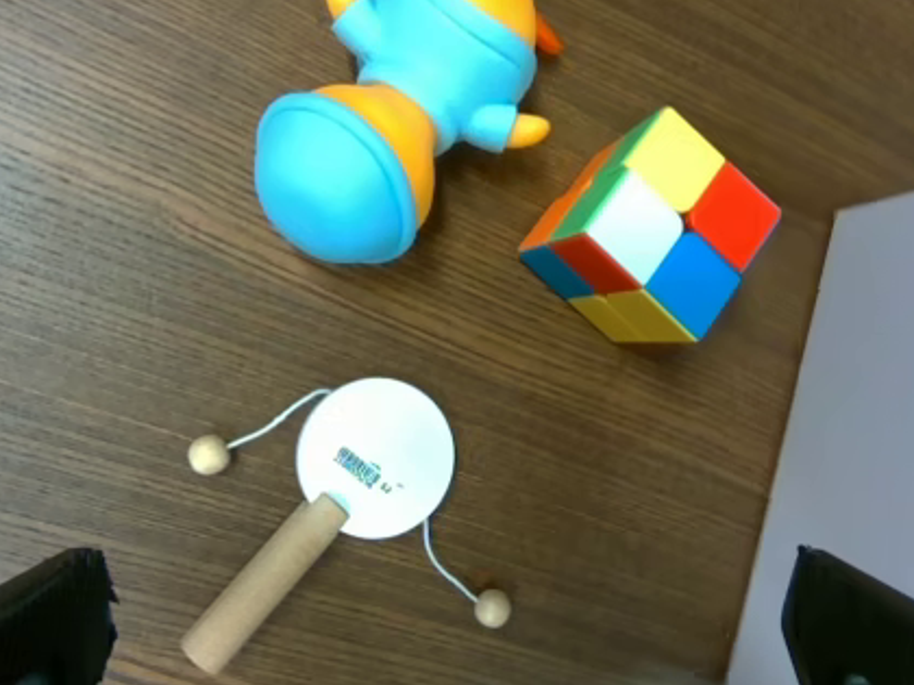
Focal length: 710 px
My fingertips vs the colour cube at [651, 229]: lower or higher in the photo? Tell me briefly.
In the photo, the fingertips appear lower than the colour cube at [651, 229].
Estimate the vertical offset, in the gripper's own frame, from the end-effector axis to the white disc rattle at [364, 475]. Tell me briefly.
Shift 63 millimetres down.
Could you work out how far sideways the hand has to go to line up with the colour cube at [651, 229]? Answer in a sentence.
To be in line with the colour cube at [651, 229], the fingertips should slide 58 millimetres to the right.
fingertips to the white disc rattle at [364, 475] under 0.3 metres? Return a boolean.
true
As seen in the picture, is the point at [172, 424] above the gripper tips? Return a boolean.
True.
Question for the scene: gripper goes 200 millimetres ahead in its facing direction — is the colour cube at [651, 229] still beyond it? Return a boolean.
false
